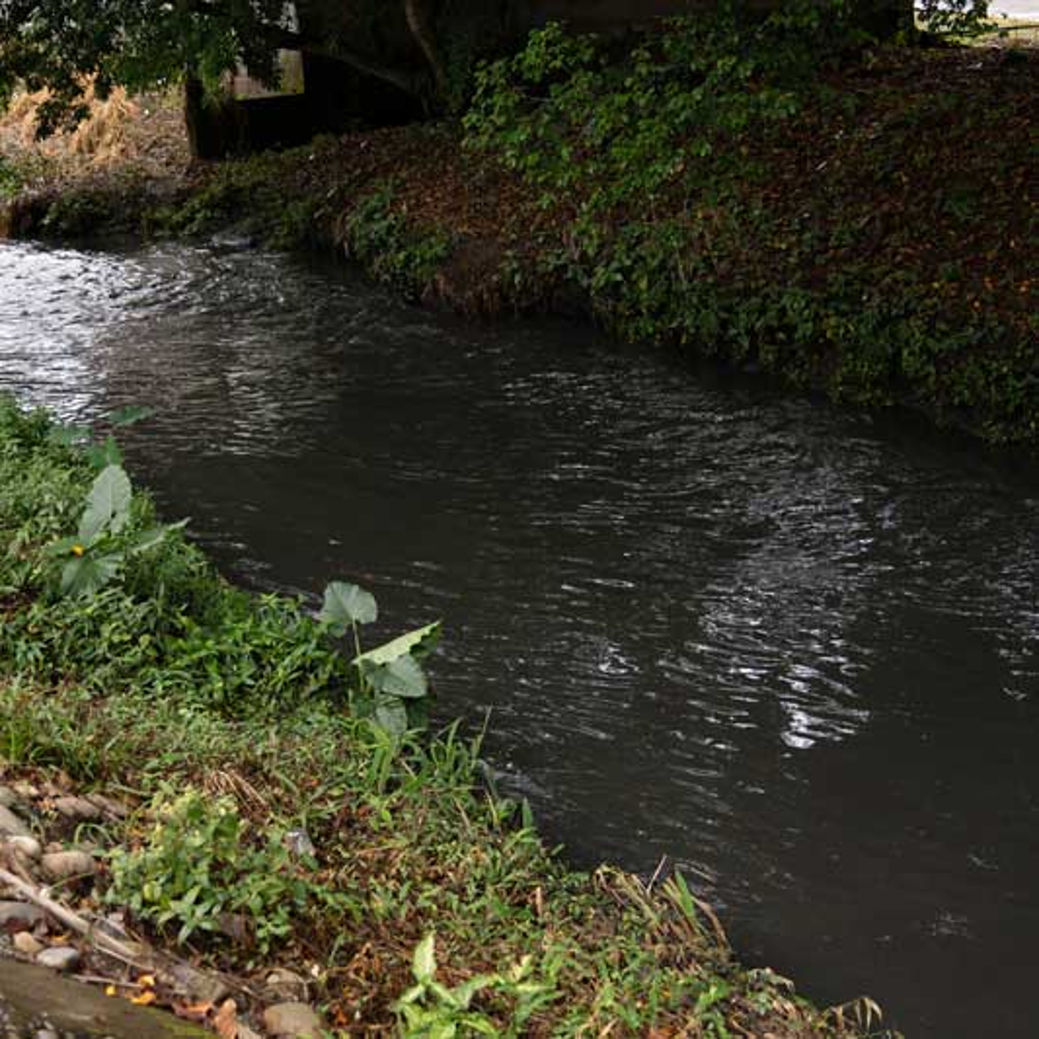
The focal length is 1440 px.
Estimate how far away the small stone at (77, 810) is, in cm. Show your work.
Edge pixels: (53, 805), (100, 811)
Actual span: about 13.6 cm
Apparent span = sqrt((100 - 53)^2 + (811 - 805)^2) = 47 px
Depth = focal length * actual span / apparent span = 1440 * 13.6 / 47 = 416.7 cm
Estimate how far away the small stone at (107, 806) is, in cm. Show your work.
Edge pixels: (86, 796), (126, 816)
Actual span: about 12.9 cm
Apparent span = sqrt((126 - 86)^2 + (816 - 796)^2) = 45 px
Depth = focal length * actual span / apparent span = 1440 * 12.9 / 45 = 412.8 cm
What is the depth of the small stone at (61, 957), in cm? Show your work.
Edge pixels: (36, 955), (81, 961)
Actual span: about 10.7 cm
Apparent span = sqrt((81 - 36)^2 + (961 - 955)^2) = 45 px
Depth = focal length * actual span / apparent span = 1440 * 10.7 / 45 = 342.4 cm
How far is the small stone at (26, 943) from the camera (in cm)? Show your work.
Edge pixels: (13, 945), (42, 945)
Actual span: about 6.9 cm
Apparent span = 42 - 13 = 29 px
Depth = focal length * actual span / apparent span = 1440 * 6.9 / 29 = 342.6 cm
